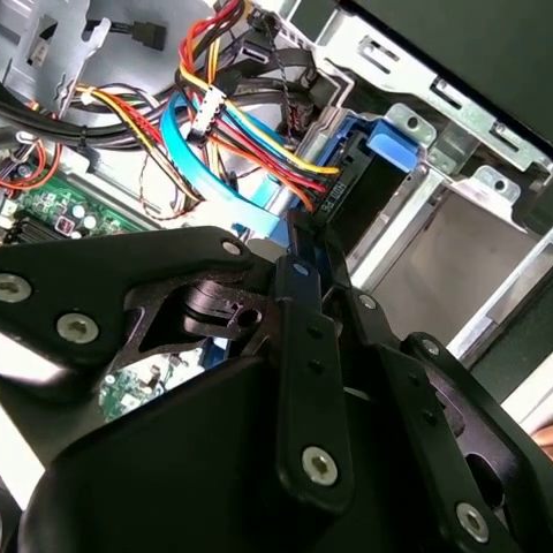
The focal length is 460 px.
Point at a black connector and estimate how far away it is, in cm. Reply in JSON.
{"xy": [146, 33], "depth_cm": 27.9}
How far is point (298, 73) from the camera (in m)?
0.239
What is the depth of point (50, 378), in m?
0.067
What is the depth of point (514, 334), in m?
0.153
